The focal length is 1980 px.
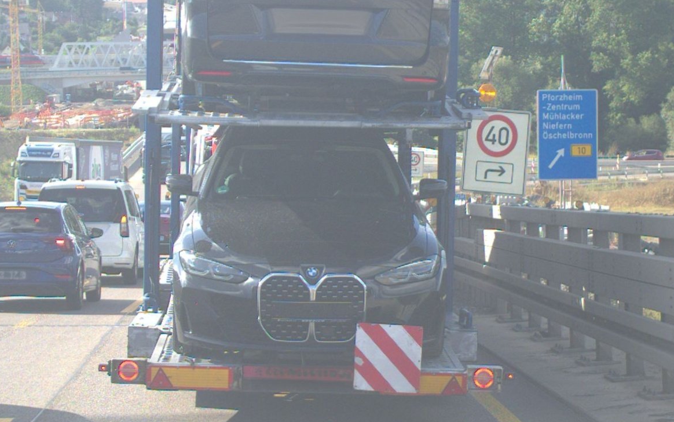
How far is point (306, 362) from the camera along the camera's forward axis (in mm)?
14087

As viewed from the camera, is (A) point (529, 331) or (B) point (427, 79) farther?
(A) point (529, 331)

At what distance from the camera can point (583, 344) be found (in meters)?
19.0

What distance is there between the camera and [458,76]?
13078mm

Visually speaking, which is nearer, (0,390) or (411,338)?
(411,338)

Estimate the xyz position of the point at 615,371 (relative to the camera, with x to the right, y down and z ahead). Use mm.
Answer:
(2283, 1307, 16358)

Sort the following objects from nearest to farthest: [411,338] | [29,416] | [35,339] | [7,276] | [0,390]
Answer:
[411,338]
[29,416]
[0,390]
[35,339]
[7,276]

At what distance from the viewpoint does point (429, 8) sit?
12946 millimetres

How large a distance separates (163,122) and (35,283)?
12.4 m

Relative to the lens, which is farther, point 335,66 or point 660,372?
point 660,372

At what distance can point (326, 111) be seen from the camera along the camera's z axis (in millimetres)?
14031

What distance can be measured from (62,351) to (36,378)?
8.50ft

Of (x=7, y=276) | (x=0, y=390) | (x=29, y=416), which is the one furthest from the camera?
(x=7, y=276)

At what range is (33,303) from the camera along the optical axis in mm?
27247

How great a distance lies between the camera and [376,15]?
13.0 meters

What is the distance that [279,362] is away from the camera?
46.2 feet

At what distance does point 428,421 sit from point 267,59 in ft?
8.49

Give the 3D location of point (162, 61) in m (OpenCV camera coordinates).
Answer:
(-1.40, -1.19, 15.92)

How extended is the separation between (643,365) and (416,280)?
15.5 ft

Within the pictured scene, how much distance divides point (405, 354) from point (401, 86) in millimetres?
1844

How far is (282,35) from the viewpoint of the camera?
42.8 ft

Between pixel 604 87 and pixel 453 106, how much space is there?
176ft

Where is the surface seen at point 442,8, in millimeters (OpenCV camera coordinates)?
(690, -1308, 12971)
